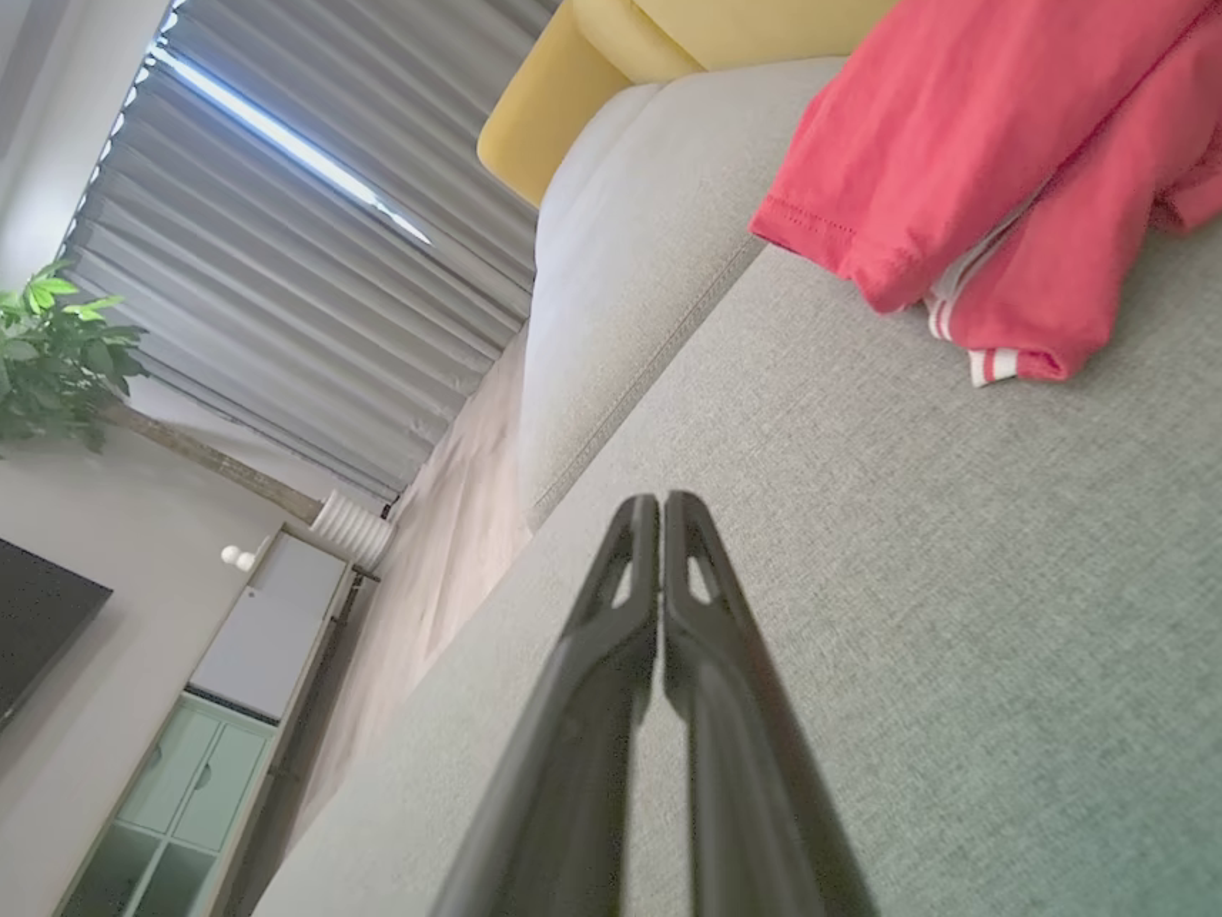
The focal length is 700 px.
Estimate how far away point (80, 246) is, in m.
3.344
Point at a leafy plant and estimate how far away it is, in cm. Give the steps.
Position in the image: (32, 352)
Edge pixels: (34, 276), (46, 438)
Size in the image = √((46 - 34)² + (438 - 276)²) = 162 px
True size ≈ 66.9 cm
Distance = focal length × true size / size in the image = 700 × 66.9 / 162 = 289.1 cm
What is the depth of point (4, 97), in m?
2.790
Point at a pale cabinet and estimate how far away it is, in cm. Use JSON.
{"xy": [197, 775], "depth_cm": 201.1}
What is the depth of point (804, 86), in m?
0.632
